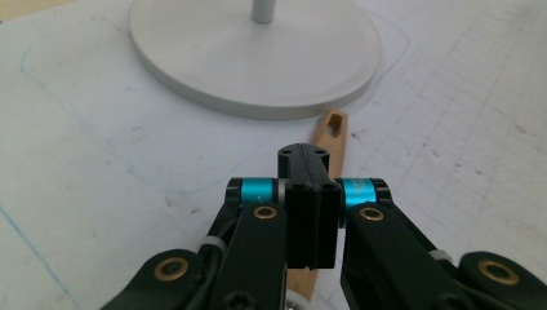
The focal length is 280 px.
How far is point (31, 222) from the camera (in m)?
0.132
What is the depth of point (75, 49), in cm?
20.0
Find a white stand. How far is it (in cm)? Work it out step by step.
Position in the image: (284, 69)
Edges: (142, 59), (379, 59)
Size in pixels = 379 − 142 = 237 px
Physical size ≈ 18.2 cm
Depth = focal length × physical size ÷ size in pixels = 280 × 18.2 ÷ 237 = 21.5 cm
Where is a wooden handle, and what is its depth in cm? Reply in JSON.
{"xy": [330, 132], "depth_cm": 18.0}
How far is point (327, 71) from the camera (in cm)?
21.0
